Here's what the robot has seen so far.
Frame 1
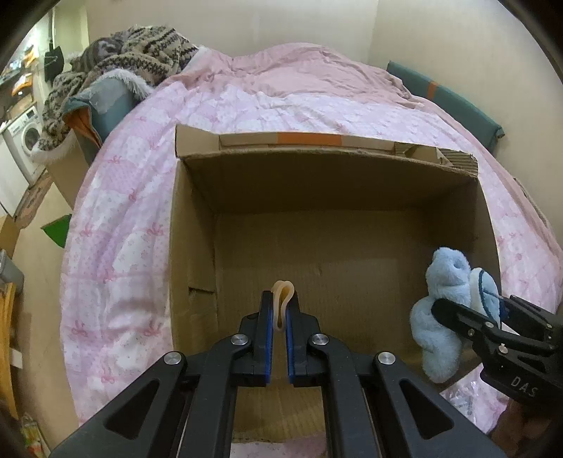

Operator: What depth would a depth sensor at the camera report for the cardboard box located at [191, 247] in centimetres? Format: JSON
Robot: {"estimate_cm": 14.4}
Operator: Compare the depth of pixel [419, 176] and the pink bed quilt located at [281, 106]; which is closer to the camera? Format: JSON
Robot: {"estimate": "pixel [419, 176]"}
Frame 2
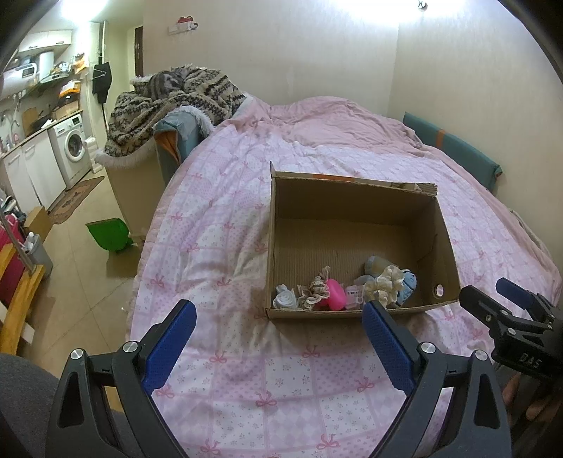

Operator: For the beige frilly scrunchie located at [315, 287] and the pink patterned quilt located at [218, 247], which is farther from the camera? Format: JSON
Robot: {"estimate": "pink patterned quilt"}
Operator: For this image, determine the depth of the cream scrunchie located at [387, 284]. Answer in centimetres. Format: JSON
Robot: {"estimate_cm": 26.4}
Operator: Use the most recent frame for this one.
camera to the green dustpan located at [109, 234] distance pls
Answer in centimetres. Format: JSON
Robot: {"estimate_cm": 87.0}
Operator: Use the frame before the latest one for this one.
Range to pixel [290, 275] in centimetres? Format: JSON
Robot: {"estimate_cm": 21.5}
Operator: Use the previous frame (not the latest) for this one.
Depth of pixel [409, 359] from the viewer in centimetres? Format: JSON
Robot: {"estimate_cm": 18.8}
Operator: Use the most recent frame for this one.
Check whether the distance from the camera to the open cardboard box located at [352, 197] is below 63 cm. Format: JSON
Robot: {"estimate": true}
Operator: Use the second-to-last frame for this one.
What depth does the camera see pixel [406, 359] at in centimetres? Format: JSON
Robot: {"estimate_cm": 18.8}
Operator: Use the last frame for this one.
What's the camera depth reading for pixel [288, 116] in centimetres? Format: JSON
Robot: {"estimate_cm": 130.1}
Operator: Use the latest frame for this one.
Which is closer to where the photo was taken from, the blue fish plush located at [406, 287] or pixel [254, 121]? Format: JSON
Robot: {"estimate": "blue fish plush located at [406, 287]"}
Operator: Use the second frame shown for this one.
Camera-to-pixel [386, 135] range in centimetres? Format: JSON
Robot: {"estimate_cm": 115.2}
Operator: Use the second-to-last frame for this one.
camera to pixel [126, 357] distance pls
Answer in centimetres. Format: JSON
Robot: {"estimate_cm": 16.3}
